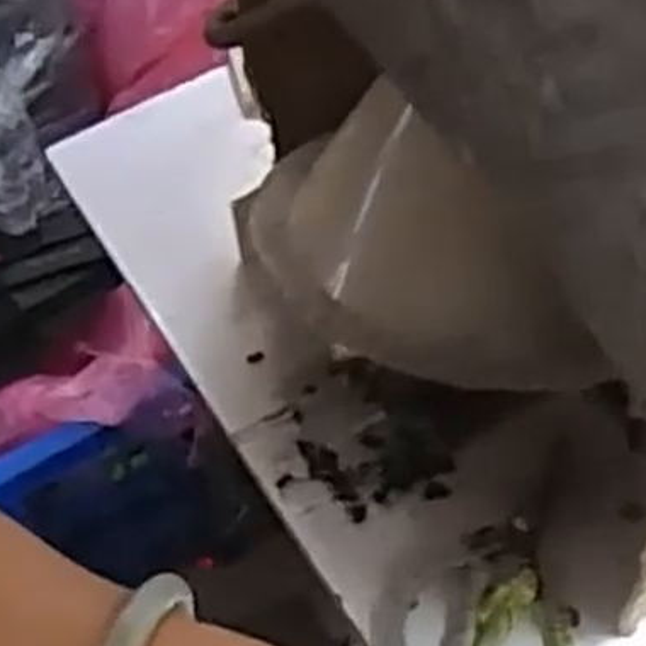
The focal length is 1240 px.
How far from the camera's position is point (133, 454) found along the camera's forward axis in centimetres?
114.1

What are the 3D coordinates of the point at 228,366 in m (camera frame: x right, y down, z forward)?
(-0.062, 0.029, 0.810)

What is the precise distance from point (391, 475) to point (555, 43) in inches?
18.15

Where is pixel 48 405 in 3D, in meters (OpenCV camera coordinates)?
(-0.244, 0.073, 1.081)

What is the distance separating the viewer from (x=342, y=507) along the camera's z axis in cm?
75.1

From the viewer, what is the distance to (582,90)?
338 millimetres

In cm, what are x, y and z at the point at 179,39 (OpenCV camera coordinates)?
(-14.1, -27.3, 122.2)

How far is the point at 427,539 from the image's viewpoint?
740mm

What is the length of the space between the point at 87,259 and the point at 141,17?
250 mm

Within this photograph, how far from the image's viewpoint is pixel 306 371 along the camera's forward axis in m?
0.80

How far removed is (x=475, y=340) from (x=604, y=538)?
0.21 meters

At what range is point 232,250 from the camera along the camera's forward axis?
32.75 inches

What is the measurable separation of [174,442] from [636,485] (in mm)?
506

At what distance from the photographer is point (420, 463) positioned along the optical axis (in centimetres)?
76.7

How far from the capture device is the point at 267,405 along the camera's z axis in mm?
794

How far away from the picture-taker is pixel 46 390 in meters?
1.08
